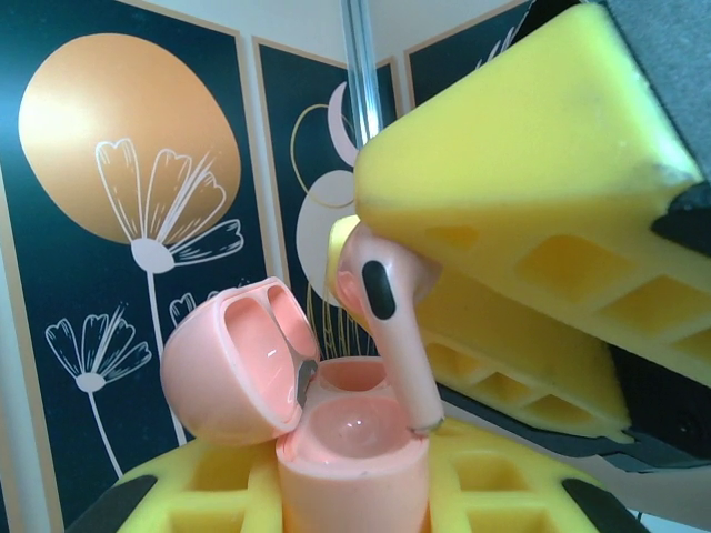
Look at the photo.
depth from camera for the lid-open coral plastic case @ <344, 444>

The depth is 65 millimeters.

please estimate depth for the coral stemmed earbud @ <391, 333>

Somewhere near 58 millimeters.

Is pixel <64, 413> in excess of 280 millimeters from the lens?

Yes.

